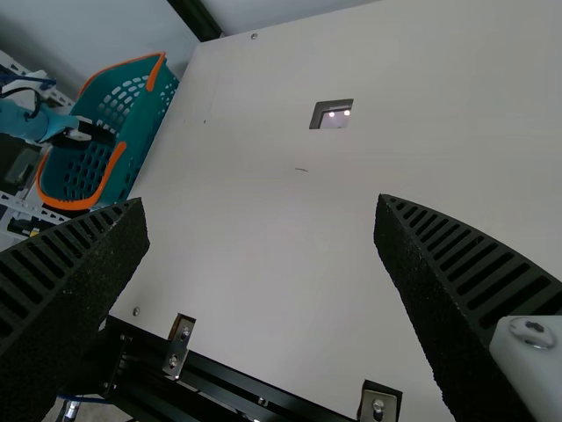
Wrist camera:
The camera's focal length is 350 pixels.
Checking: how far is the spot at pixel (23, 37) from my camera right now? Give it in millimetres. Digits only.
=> 1060
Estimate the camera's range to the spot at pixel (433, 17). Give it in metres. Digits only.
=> 0.50
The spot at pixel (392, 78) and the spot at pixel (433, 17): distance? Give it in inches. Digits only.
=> 5
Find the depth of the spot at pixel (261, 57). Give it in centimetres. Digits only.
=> 66
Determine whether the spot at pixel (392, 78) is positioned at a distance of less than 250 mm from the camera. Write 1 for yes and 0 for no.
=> 0
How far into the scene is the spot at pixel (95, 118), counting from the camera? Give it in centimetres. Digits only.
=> 87
